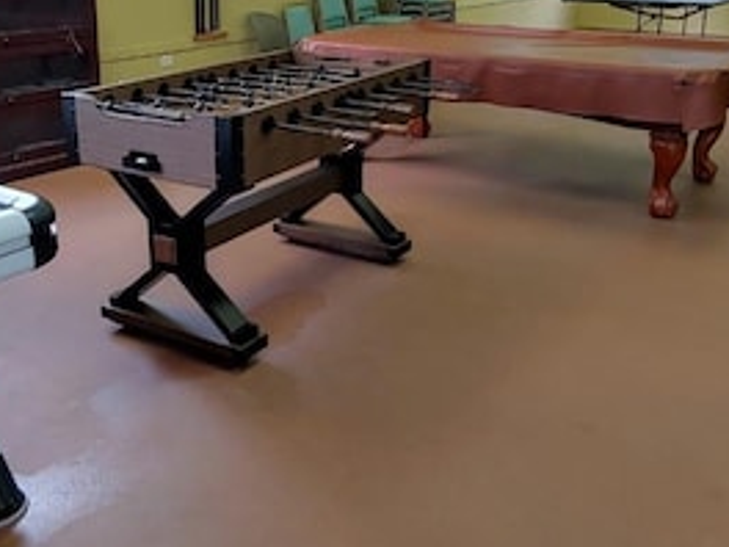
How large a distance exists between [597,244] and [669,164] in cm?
62

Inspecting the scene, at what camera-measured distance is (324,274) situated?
3.51 m

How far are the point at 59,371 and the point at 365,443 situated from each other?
1031 millimetres

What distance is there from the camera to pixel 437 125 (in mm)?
6130

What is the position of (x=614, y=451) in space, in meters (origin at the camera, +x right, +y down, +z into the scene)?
(0.66, 0.46, 2.40)

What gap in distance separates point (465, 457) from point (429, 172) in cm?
282

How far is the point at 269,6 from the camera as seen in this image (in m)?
6.52

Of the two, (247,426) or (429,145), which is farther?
(429,145)

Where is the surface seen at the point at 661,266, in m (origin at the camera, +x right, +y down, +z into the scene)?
(1.22, -0.05, 3.65)

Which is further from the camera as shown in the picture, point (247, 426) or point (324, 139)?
point (324, 139)

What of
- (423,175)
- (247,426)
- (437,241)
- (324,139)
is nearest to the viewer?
(247,426)

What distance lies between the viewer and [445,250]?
12.4ft

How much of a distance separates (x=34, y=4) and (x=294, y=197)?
2402mm

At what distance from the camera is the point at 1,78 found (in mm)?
4623

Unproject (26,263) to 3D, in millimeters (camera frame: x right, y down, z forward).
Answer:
(-709, -25, 1768)

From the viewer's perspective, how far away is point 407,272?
3.55m

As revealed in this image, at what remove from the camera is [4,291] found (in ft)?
10.7

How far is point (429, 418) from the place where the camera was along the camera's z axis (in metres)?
2.52

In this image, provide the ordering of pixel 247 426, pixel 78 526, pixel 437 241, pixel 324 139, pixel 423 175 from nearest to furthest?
pixel 78 526, pixel 247 426, pixel 324 139, pixel 437 241, pixel 423 175

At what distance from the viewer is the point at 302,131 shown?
2.82 metres

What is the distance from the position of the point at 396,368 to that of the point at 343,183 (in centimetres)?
110

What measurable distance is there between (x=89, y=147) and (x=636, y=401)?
1893 millimetres
